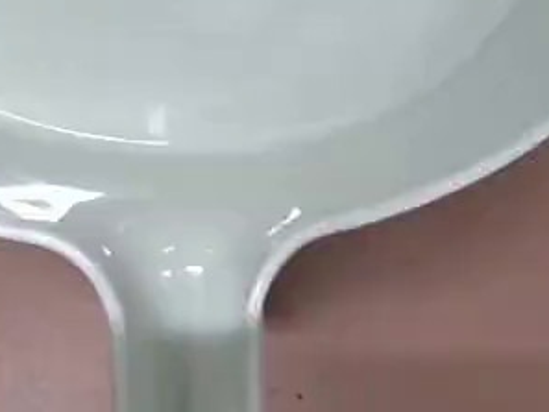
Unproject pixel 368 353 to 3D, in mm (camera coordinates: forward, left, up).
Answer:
(243, -32, -51)

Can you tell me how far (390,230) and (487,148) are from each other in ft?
0.286

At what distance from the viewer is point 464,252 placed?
236 mm

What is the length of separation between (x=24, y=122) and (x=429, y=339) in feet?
0.484

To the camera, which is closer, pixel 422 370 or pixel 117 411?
pixel 117 411

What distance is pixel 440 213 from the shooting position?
231 millimetres

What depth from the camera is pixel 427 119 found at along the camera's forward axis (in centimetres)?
17.3

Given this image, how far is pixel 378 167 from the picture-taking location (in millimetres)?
161

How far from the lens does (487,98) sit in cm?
16.5

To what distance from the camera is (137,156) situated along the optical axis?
18.3 cm

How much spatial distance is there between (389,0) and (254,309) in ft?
0.323

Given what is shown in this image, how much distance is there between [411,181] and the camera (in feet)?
0.482

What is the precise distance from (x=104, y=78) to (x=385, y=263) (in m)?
0.105

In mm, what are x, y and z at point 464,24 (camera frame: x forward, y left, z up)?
(189, -48, 45)

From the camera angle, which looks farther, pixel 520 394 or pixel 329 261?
pixel 520 394

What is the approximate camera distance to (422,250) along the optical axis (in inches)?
9.21

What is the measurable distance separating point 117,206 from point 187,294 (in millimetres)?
31

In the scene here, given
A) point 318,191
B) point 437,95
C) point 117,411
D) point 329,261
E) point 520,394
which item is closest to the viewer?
point 117,411

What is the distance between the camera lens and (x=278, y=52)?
19.6 centimetres

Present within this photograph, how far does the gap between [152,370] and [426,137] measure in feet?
0.260

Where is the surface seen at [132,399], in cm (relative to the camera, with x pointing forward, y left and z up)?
(13.5, 2.8, -3.8)

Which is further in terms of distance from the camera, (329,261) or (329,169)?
(329,261)

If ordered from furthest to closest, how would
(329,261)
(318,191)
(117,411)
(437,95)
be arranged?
1. (329,261)
2. (437,95)
3. (318,191)
4. (117,411)
